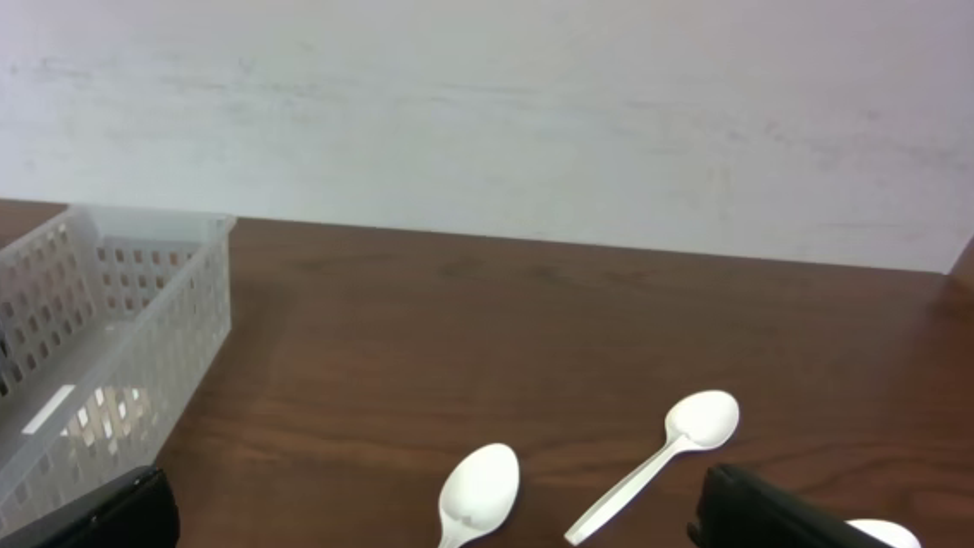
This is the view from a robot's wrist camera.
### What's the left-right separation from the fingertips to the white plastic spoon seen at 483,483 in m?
Right 0.030 m.

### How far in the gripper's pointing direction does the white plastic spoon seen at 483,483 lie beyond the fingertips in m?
~0.160 m.

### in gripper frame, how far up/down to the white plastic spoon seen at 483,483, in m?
Down 0.138 m.

